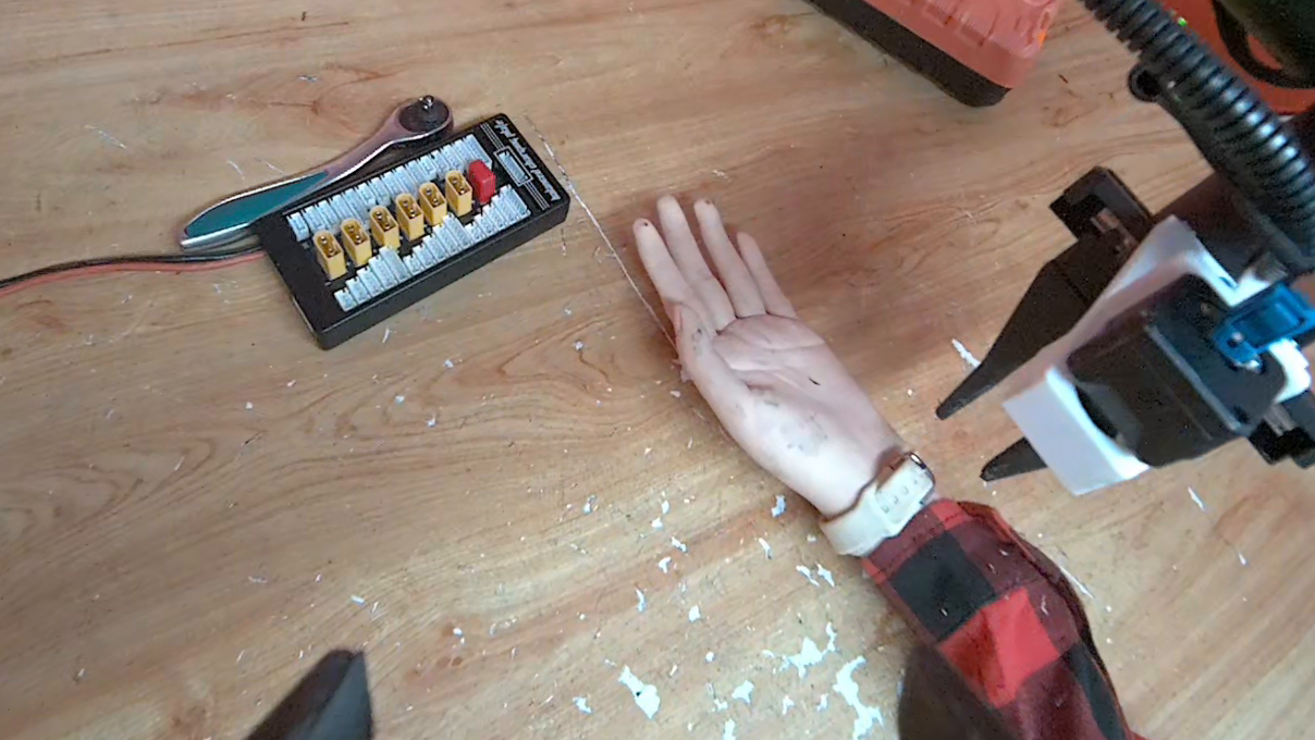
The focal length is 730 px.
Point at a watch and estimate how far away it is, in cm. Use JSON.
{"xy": [904, 488], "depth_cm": 31.9}
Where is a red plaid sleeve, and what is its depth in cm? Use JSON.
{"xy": [976, 587], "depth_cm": 30.2}
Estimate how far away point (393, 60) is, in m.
0.441
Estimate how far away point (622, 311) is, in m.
0.389
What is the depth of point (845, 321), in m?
0.418
